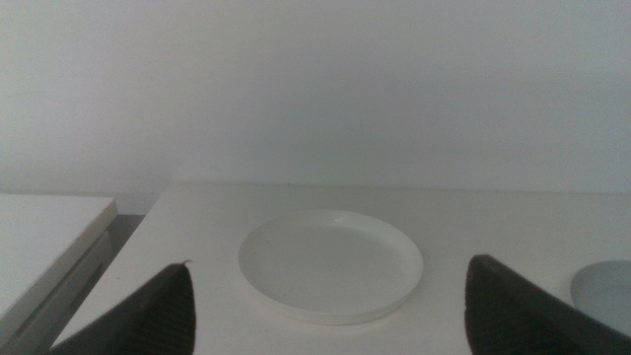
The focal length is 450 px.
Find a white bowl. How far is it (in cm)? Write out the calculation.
Pixel: (330, 265)
Endpoints: (240, 267), (422, 267)
Size in the image = 422 − 240 = 182 px
True size ≈ 18.7 cm
Distance from the camera = focal length × true size ÷ size in the image = 450 × 18.7 ÷ 182 = 46.2 cm
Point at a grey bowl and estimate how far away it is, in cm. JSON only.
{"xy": [606, 290], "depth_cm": 44.1}
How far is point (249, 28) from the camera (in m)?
0.568
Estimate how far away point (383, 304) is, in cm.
41.8
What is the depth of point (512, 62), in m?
0.586
